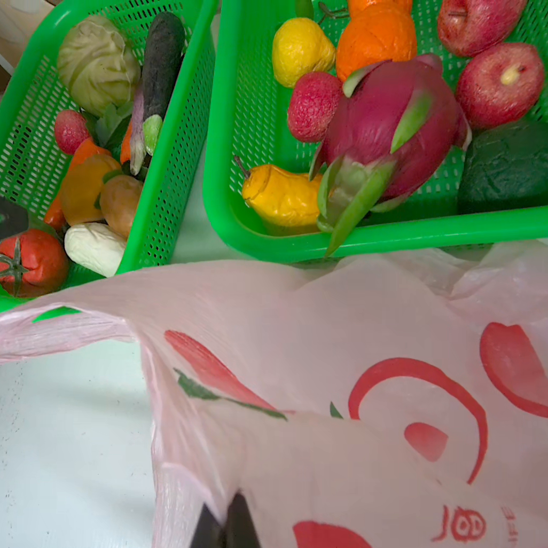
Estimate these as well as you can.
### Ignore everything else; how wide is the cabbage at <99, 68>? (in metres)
0.085

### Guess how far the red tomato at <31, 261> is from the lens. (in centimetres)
38.6

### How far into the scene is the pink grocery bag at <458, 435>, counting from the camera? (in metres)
0.205

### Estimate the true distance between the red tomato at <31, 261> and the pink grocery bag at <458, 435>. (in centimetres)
40.4

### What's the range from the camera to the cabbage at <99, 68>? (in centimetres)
40.0

